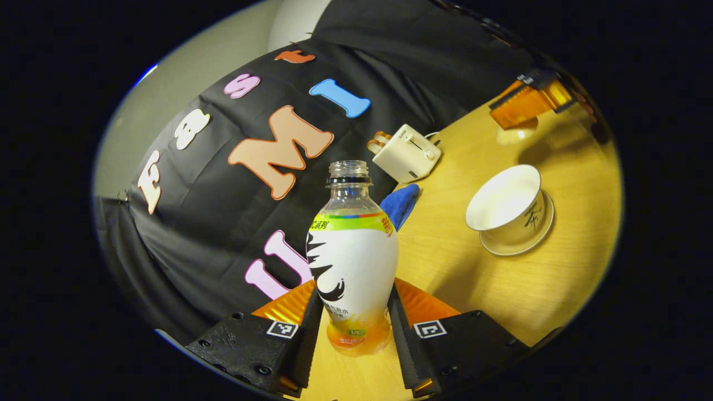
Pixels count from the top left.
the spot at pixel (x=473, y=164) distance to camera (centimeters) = 29.9
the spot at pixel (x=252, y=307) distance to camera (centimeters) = 53.5
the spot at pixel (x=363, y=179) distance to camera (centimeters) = 10.0
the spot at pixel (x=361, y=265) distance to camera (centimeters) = 8.5
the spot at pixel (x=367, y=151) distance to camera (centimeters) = 66.9
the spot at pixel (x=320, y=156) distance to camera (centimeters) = 62.0
